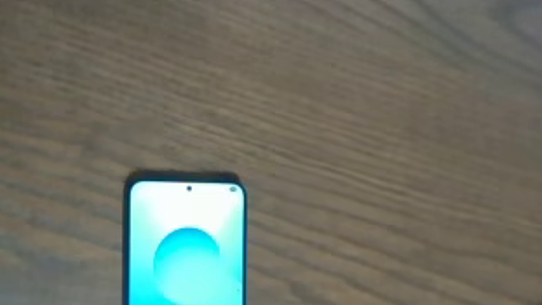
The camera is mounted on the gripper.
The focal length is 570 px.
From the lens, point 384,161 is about 42.0 cm away.
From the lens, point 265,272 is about 36.0 cm away.
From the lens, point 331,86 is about 40.2 cm away.
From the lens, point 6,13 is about 29.2 cm away.
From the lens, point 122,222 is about 31.4 cm away.
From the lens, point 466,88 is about 46.9 cm away.
